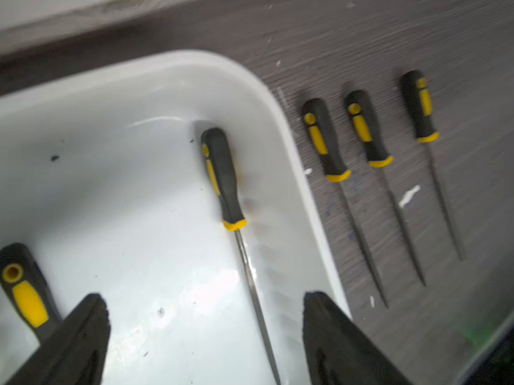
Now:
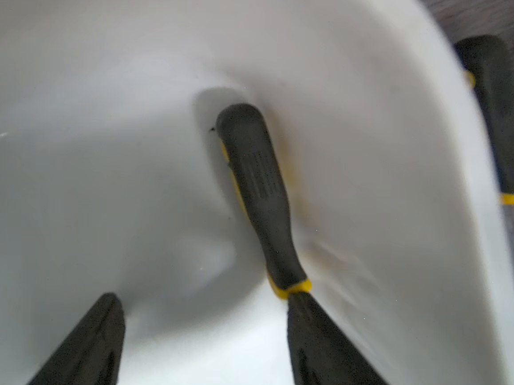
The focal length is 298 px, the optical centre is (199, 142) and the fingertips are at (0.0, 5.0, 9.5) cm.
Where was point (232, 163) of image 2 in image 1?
[210, 157]
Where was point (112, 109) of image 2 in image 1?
[147, 131]
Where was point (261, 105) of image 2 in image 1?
[223, 128]
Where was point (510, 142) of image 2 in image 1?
[335, 147]
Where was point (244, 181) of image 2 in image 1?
[215, 166]
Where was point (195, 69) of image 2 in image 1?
[191, 112]
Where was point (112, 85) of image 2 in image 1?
[147, 121]
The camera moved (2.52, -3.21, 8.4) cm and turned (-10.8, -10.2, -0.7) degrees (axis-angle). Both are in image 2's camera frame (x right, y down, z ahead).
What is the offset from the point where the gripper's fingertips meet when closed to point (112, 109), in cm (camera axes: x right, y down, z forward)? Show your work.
In image 1: (147, 131)
Lens distortion: small
With the camera's turn undone = (147, 131) rotated by (10.8, 10.2, 0.7) degrees = (201, 74)
Parallax in x = 201 − 112 = 89 px
Pixels from centre = 201 − 199 = 2 px
Depth = (focal length × move right − pixels from centre × move ahead) ÷ parallax = (298 × 2.52 − 2 × 8.4) ÷ 89 = (750.96 − 16.8) ÷ 89 = 734.16 ÷ 89 = 8.2 cm
Right of the camera = (x − centre x) × depth ÷ focal length = (112 − 199) × 8.2 ÷ 298 = -2.4 cm
Down from the camera = (y − centre y) × depth ÷ focal length = (109 − 142) × 8.2 ÷ 298 = -0.9 cm
Offset = (right, down, depth) − fingertips = (-2.4, -0.9, 8.2) − (0.0, 5.0, 9.5) = (-2.4, -5.9, -1.3) cm
Between the fingers? no
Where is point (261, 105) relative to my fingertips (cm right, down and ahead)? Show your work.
In image 1: (223, 128)
Lens distortion: small
With the camera's turn undone = (223, 128) rotated by (10.8, 10.2, 0.7) degrees = (280, 70)
Parallax in y = 70 − 105 = -35 px
Pixels from centre = 70 − 142 = -72 px
Depth = (focal length × move down − pixels from centre × move ahead) ÷ parallax = (298 × (-3.21) − (-72) × 8.4) ÷ (-35) = (-956.58 − (-604.8)) ÷ (-35) = -351.78 ÷ (-35) = 10.1 cm
Right of the camera = (x − centre x) × depth ÷ focal length = (261 − 199) × 10.1 ÷ 298 = 2.1 cm
Down from the camera = (y − centre y) × depth ÷ focal length = (105 − 142) × 10.1 ÷ 298 = -1.3 cm
Offset = (right, down, depth) − fingertips = (2.1, -1.3, 10.1) − (0.0, 5.0, 9.5) = (2.1, -6.3, 0.6) cm
Between the fingers? no
